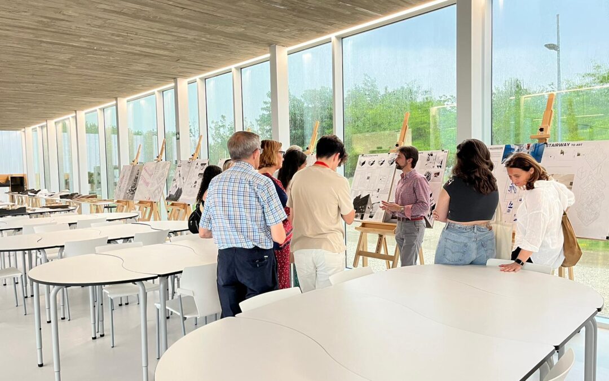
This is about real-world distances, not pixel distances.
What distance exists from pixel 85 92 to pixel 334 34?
7153 mm

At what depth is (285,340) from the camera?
6.42ft

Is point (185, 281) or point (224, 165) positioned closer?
point (185, 281)

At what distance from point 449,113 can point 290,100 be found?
3049 millimetres

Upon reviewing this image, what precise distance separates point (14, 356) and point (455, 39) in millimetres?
5815

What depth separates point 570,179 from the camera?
393 cm

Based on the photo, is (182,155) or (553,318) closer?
(553,318)

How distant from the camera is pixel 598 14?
4484 millimetres

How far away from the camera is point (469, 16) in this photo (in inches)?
202

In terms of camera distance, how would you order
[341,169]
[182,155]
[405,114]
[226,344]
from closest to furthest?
[226,344]
[405,114]
[341,169]
[182,155]

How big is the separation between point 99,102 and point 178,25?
8090 millimetres

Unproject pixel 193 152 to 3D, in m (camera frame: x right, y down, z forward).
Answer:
(-2.55, -0.87, 10.14)

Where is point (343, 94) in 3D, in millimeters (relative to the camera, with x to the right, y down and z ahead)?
(619, -1537, 7094)

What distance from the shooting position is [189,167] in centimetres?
868

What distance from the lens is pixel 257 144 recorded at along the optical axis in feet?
9.70

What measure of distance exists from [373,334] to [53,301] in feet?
7.88

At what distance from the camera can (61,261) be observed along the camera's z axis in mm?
3775

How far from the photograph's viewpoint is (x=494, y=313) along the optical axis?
2.26 m

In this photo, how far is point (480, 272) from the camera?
10.2 ft

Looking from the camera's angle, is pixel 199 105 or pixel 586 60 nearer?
pixel 586 60

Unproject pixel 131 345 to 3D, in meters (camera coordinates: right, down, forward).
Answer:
(-1.59, 1.42, 4.06)

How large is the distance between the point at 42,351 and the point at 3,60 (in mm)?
5851

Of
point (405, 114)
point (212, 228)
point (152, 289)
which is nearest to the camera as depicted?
point (212, 228)
